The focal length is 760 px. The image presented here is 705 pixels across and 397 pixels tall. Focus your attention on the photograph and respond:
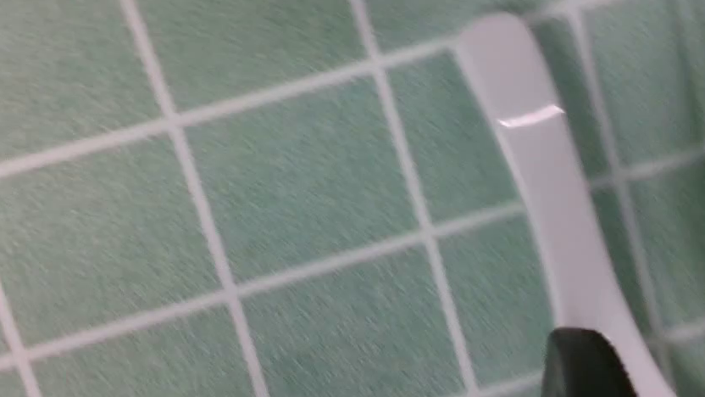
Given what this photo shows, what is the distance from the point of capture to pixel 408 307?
0.17m

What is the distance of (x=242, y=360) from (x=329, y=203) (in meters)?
0.04

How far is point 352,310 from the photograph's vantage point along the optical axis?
0.570ft

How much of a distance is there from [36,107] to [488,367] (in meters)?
0.12

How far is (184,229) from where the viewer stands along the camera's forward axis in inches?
6.64

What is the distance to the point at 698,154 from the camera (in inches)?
6.96

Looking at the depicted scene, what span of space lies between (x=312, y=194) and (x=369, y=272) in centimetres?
2.2

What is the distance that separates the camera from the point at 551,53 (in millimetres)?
171

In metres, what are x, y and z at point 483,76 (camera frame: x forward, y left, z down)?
(0.164, -0.028, -0.026)

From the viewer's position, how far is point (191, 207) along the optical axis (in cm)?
16.8

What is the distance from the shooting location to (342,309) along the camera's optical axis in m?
0.17

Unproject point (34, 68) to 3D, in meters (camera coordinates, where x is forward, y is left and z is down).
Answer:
(0.163, 0.066, -0.027)

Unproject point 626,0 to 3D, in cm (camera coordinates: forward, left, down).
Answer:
(17.2, -6.2, -4.5)

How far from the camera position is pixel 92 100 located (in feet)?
0.54

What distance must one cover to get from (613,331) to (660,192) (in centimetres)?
3.5

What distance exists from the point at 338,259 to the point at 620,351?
0.07 metres

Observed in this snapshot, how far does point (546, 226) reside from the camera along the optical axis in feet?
0.55

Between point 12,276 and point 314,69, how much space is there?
78 millimetres
